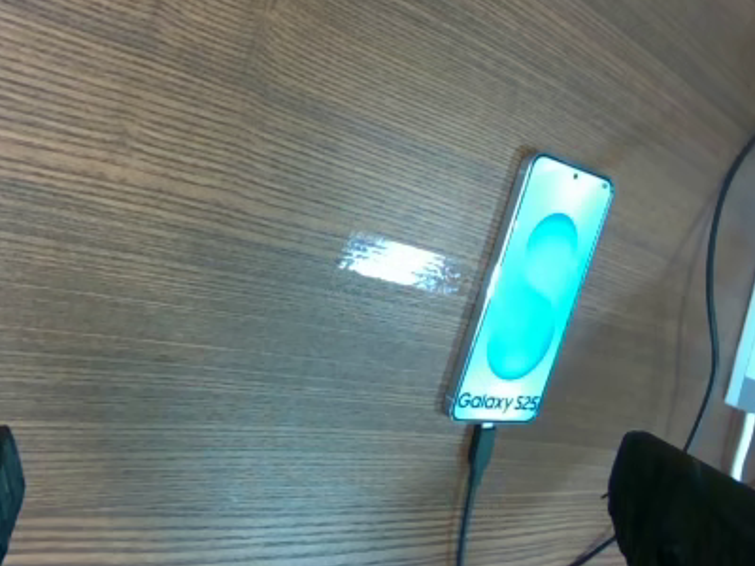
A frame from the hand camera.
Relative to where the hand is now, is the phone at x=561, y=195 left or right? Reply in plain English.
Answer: To center on the phone at x=561, y=195, the arm must translate right.
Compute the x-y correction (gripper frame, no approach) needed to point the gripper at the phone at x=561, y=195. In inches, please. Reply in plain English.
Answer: Aligning the claw with the phone at x=561, y=195 in the end effector's frame takes 4.8 in right and 1.7 in down.
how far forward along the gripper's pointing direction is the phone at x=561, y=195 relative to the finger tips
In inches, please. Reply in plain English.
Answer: Counting only the direction the gripper points, the phone at x=561, y=195 is ahead of the jaw tips by 8.8 in.
